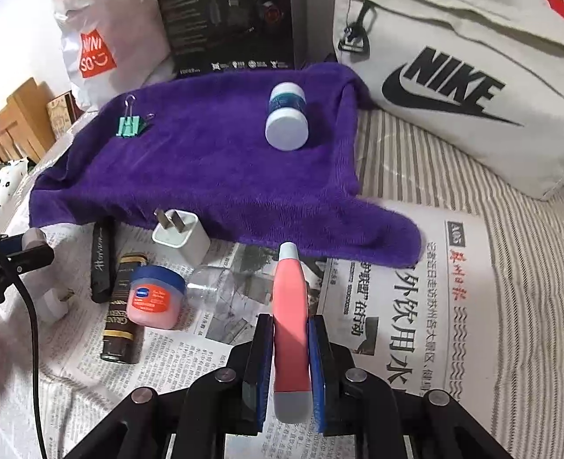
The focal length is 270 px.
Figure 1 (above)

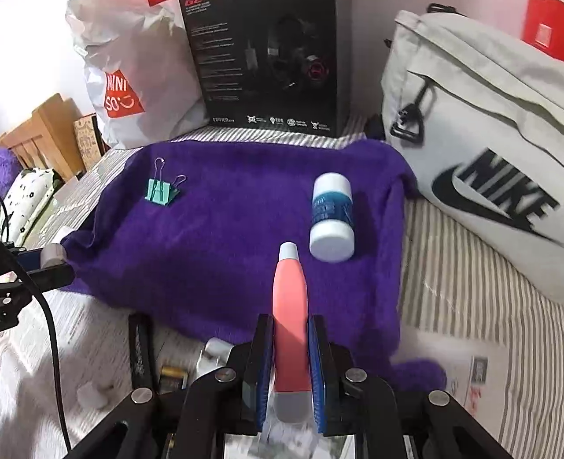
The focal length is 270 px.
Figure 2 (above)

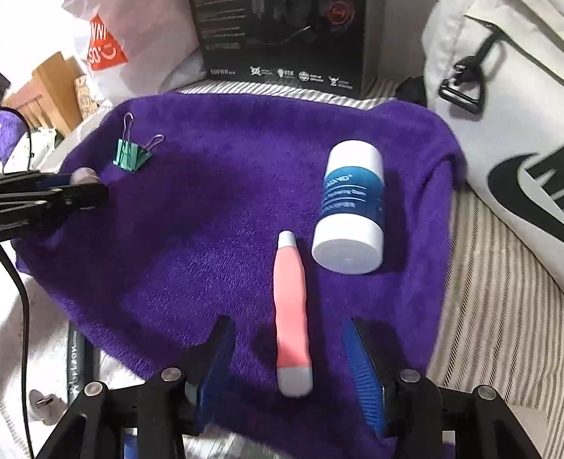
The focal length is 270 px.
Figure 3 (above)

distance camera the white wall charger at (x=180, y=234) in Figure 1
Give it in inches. 6.3 inches
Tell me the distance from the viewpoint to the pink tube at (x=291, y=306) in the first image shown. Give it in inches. 4.6 inches
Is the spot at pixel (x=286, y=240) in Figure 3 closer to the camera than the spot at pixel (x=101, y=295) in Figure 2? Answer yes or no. Yes
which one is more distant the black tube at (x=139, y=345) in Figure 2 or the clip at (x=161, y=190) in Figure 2 The clip
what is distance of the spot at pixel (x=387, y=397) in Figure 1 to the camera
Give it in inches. 2.3 inches
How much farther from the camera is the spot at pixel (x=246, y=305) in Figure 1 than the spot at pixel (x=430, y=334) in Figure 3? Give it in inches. 2.5 inches
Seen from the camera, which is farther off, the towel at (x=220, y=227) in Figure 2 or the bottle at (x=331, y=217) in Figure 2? The towel
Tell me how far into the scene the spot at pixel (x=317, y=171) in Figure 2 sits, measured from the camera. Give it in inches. 11.2 inches
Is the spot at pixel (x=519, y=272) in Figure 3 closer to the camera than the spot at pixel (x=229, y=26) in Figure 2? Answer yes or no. Yes
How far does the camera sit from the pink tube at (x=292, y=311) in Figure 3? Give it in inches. 5.0 inches
